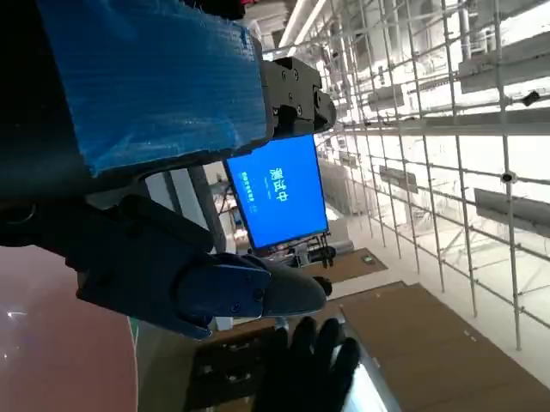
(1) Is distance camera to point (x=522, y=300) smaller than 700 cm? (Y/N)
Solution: Y
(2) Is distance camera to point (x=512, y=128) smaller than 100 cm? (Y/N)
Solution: N
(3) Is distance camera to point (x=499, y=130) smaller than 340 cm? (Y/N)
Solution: Y
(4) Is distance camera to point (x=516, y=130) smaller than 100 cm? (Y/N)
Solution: N
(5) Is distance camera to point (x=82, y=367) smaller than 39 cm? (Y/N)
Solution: Y
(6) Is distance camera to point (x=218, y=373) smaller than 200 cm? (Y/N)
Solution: N
